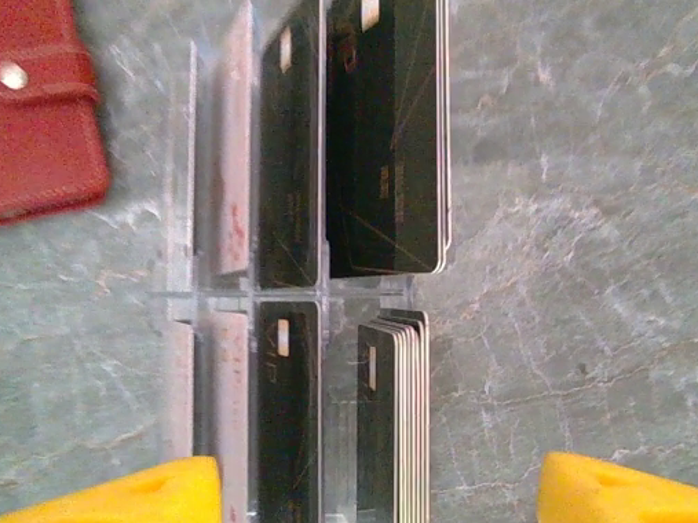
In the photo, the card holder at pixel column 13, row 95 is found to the left of the gripper.
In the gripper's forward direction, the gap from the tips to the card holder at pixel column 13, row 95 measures 161mm.
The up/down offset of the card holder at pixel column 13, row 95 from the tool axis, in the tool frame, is 43mm up.
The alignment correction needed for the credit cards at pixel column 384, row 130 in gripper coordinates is 2mm to the right and 46mm up.
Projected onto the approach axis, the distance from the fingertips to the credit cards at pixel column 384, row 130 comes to 71mm.
